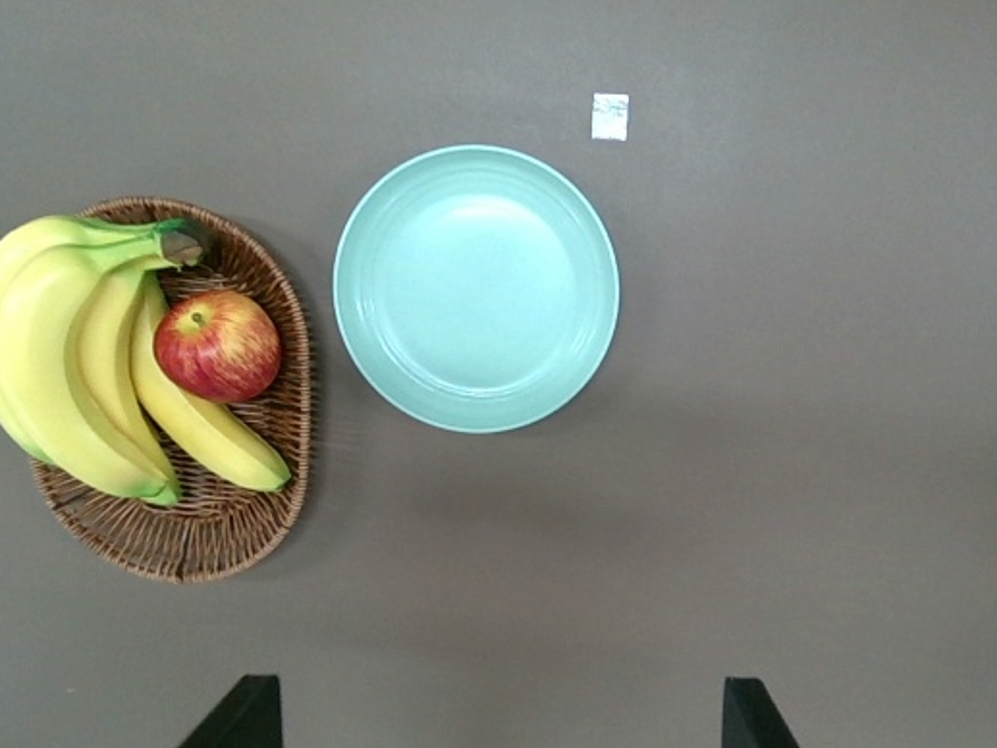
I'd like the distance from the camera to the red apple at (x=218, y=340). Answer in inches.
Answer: From where the picture was taken, the red apple at (x=218, y=340) is about 18.6 in away.
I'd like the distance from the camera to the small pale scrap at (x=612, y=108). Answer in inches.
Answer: From where the picture was taken, the small pale scrap at (x=612, y=108) is about 20.1 in away.
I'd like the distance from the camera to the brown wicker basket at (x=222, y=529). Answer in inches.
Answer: From where the picture was taken, the brown wicker basket at (x=222, y=529) is about 22.5 in away.
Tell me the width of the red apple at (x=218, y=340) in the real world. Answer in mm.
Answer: The physical width of the red apple at (x=218, y=340) comes out to 78 mm.
